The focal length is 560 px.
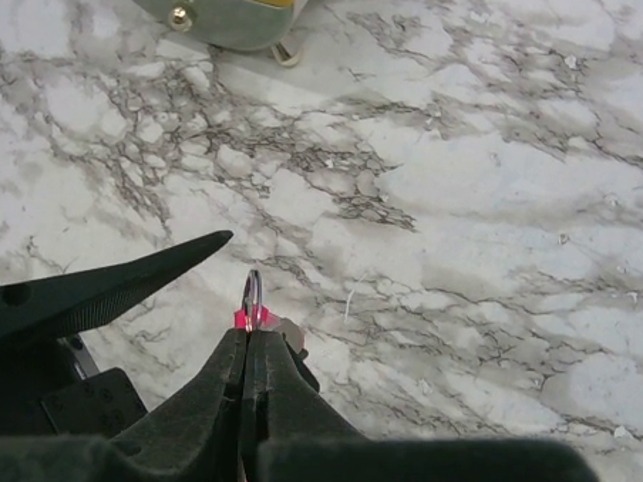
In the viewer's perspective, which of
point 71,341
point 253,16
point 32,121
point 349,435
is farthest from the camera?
point 32,121

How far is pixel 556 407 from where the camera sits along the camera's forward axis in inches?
14.61

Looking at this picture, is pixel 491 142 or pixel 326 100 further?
pixel 326 100

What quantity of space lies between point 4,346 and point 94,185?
0.347 m

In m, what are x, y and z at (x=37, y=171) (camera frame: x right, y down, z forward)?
(-0.270, -0.067, 0.516)

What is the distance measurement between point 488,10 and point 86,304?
0.438m

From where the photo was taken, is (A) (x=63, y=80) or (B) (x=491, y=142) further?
(A) (x=63, y=80)

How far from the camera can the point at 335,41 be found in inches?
20.12

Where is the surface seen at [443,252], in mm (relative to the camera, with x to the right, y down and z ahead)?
(89, 9, 423)

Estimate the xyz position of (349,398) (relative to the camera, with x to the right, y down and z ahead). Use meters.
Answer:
(0.019, 0.112, 0.393)

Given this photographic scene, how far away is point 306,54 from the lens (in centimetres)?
51.1

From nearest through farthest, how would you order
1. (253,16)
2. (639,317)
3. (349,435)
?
(349,435)
(639,317)
(253,16)

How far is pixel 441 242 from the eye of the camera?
0.426m

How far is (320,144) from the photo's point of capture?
474 millimetres

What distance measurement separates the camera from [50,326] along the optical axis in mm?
187

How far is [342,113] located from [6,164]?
0.329m

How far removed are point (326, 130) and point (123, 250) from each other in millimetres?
201

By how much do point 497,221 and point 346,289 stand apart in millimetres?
122

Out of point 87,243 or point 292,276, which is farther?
point 87,243

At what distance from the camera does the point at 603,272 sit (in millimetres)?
399

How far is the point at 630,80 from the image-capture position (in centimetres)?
45.0

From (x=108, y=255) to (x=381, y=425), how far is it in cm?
26.6

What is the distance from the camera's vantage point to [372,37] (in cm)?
50.6
